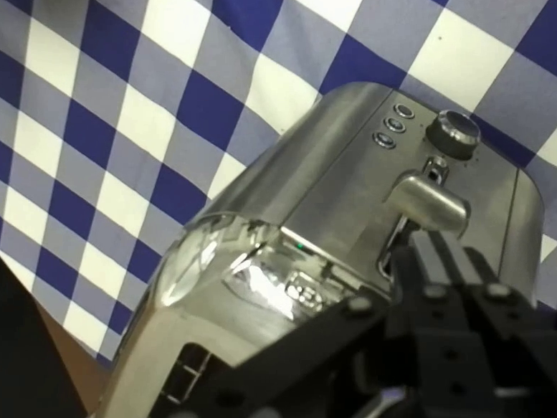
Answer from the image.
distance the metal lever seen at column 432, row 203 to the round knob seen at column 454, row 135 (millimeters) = 55
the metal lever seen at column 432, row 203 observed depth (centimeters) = 21.8
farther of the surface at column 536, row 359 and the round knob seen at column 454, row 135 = round knob seen at column 454, row 135
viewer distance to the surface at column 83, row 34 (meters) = 0.403
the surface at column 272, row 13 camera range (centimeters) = 33.2
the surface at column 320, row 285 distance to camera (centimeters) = 18.7
